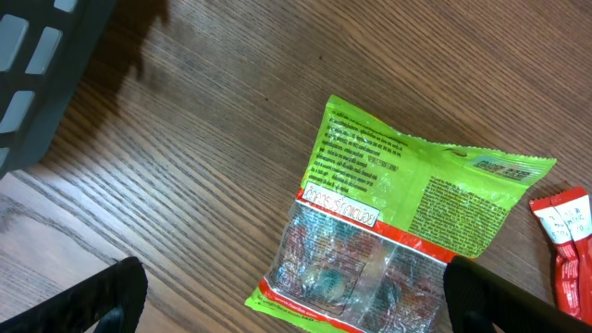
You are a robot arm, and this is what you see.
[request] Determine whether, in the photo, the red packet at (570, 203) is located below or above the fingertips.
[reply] above
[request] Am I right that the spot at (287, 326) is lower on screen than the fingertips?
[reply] yes
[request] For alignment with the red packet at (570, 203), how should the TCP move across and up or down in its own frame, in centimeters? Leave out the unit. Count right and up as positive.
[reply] 18.7, -3.9
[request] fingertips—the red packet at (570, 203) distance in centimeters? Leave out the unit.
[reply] 21.6
